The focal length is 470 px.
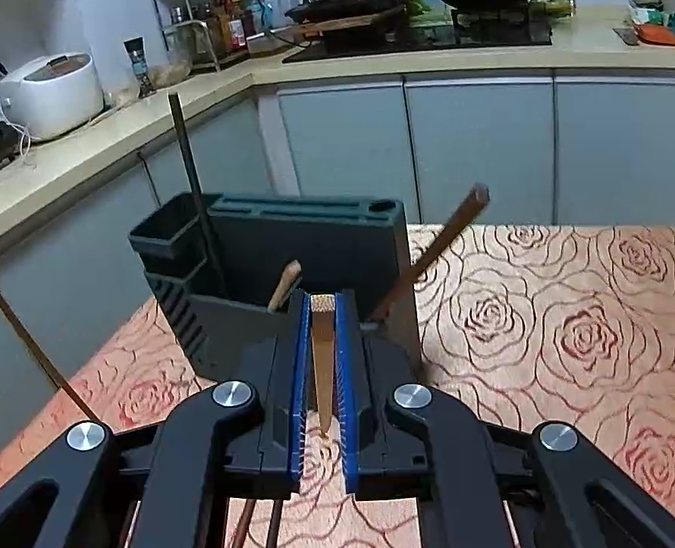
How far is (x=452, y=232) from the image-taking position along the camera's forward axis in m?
0.213

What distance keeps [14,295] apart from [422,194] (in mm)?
1002

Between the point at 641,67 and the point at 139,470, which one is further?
the point at 641,67

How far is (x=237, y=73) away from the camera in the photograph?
1.237 meters

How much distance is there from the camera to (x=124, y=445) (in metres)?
0.071

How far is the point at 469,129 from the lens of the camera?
3.488 feet

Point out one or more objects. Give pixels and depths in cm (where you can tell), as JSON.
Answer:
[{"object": "table", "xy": [592, 324], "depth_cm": 39.3}, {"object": "dark utensil holder", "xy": [251, 302]}, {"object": "pale chopstick", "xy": [323, 362]}]

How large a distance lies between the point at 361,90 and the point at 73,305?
84.4 cm

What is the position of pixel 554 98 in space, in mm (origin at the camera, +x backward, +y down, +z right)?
(-928, -379, 502)

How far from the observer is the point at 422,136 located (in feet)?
3.692

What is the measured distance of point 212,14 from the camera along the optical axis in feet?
4.447

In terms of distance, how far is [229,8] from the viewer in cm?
141.6

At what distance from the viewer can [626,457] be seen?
0.279m

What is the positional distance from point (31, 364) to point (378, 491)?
89.8 cm

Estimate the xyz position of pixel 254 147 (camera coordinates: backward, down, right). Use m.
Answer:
(-1.297, -0.362, -0.240)

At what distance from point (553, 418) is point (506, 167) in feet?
2.881

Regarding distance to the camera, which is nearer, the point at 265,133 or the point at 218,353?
the point at 218,353
